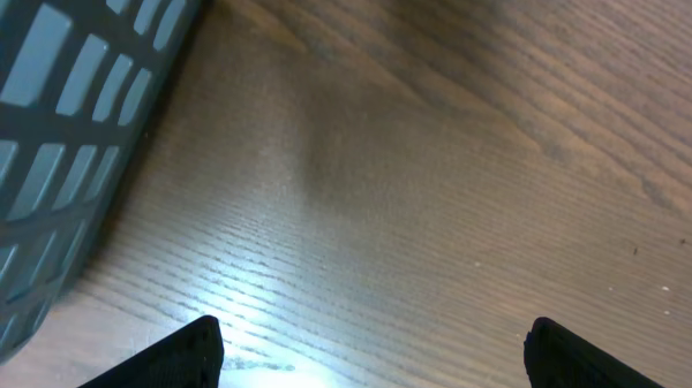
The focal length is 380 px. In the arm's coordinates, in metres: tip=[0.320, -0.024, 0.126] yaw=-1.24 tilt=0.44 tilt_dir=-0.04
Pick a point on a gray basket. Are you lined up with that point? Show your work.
Gray basket: pixel (52, 136)
Spot straight below the gripper: (332, 248)
Gap right in the picture ≈ -0.094 m
Gap up in the picture ≈ 0.053 m
Picture right, in the arm's axes = (cos(yaw), sin(yaw)) = (cos(-1.24), sin(-1.24)) = (0.325, -0.946)
Picture up, in the arm's axes = (-sin(yaw), cos(yaw)) = (0.946, 0.325)
Move = gap right × picture right + gap up × picture up = -0.094 × (0.325, -0.946) + 0.053 × (0.946, 0.325) = (0.020, 0.106) m
Target = tip + move = (0.320, -0.024) + (0.020, 0.106) = (0.340, 0.082) m
Distance to move = √(0.020² + 0.106²) = 0.108 m
Lined up (within 0.02 m)? 0.108 ≥ 0.02, so no
